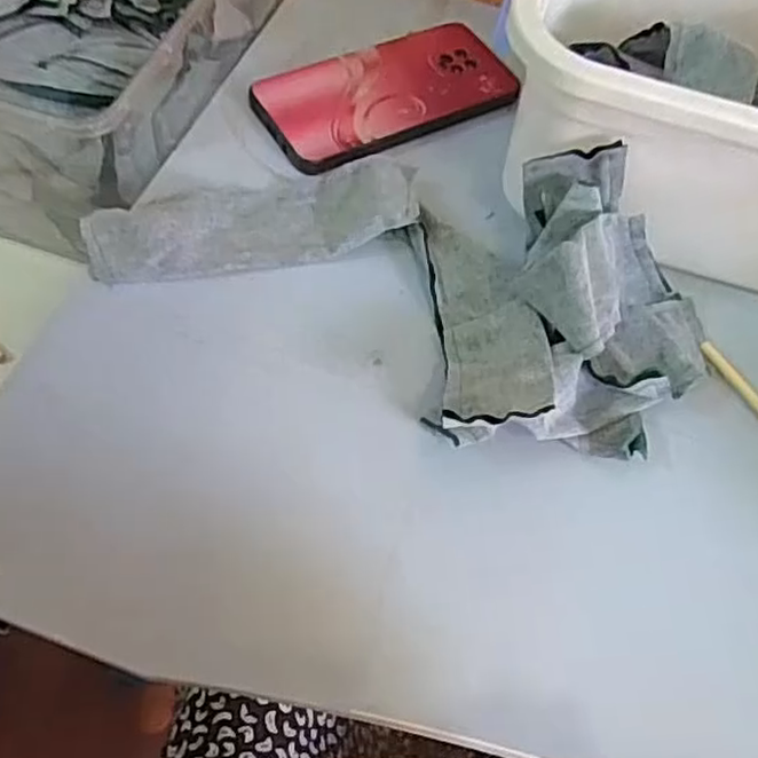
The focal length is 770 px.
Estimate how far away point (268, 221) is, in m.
0.41
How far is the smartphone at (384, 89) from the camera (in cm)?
48.2
